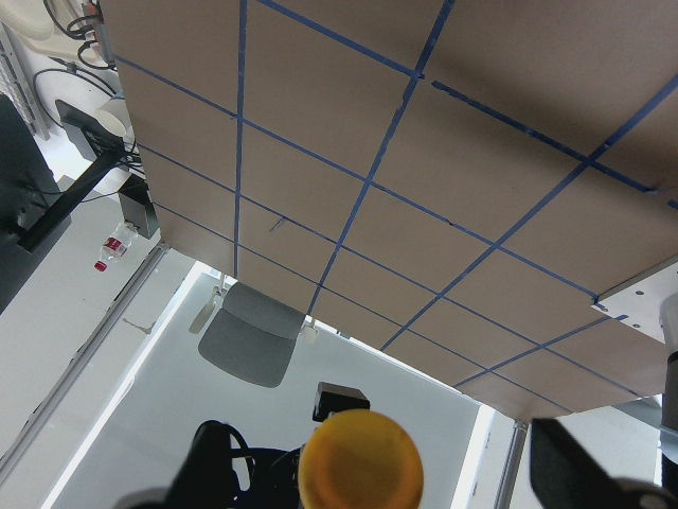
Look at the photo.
Given the spot at (281, 454) and the spot at (59, 306), return the one farther from the camera.
the spot at (59, 306)
I'm trying to tell which is farther from the camera, the spot at (334, 167) or the spot at (395, 432).
the spot at (334, 167)
At what distance from the camera does the spot at (358, 323) appear?
134.8 centimeters
How far from the camera would you say the spot at (217, 438) is?
13.7 centimeters
From where this photo was taken, how far away is the spot at (257, 117)?
80.2 centimeters
Distance, the spot at (59, 306) to the spot at (257, 117)?
209.0 centimeters
